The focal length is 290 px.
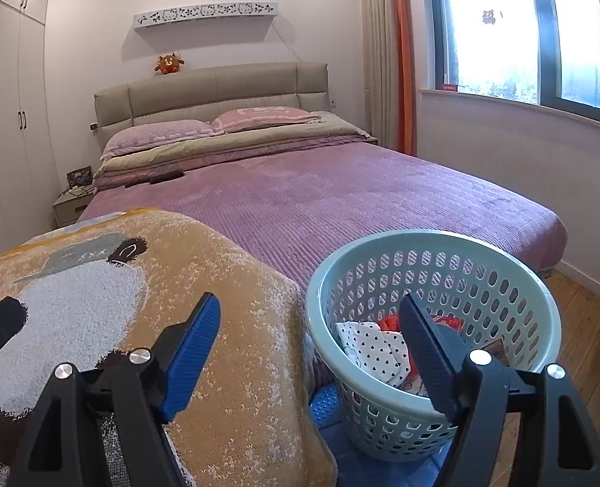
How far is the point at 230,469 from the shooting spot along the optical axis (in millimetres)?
119

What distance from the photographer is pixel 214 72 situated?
6.086ft

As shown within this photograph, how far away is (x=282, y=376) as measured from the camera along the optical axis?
187 millimetres

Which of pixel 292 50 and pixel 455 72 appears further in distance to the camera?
pixel 292 50

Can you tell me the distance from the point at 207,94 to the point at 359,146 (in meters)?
1.181

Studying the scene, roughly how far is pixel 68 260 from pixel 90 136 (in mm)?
2179

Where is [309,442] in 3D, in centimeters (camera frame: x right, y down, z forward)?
(0.6, 14.9, 17.9)

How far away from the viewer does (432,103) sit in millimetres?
1886

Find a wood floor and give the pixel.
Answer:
[595, 345]

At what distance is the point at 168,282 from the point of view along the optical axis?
0.261 metres

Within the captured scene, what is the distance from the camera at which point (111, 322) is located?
0.214 meters

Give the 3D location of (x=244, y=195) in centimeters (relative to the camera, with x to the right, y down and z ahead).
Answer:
(-20.4, -17.7, 104.4)

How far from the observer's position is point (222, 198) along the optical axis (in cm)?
102.6

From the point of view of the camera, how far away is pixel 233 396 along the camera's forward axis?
161 mm

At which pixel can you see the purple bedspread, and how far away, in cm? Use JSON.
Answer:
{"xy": [360, 194], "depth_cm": 97.6}

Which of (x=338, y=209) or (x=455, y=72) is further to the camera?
(x=455, y=72)

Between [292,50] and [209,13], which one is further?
[292,50]

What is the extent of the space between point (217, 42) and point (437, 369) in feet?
8.296

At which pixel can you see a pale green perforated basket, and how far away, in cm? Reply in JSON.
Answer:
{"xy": [435, 251], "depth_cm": 36.0}

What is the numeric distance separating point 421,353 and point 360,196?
906 mm

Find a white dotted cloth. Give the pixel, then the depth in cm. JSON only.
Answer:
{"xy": [372, 345], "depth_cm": 28.1}
